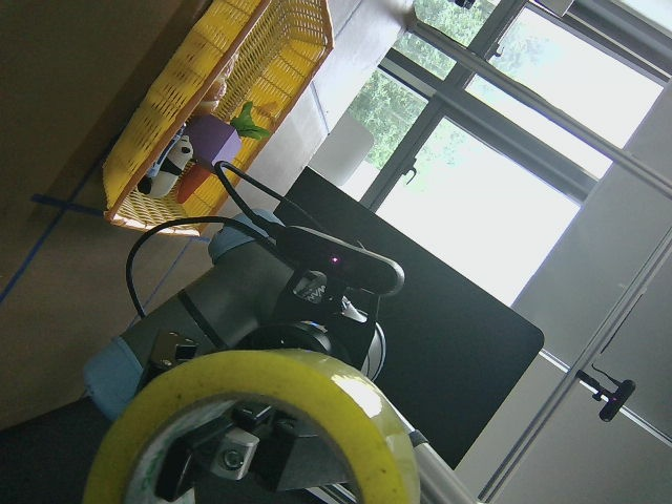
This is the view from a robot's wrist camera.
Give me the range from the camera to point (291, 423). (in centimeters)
21.6 cm
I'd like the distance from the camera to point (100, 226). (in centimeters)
67.0 cm
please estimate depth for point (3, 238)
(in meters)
0.522 m
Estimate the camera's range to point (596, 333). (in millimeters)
1281 mm
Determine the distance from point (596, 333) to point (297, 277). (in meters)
1.174 m
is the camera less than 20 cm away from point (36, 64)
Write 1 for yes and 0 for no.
0
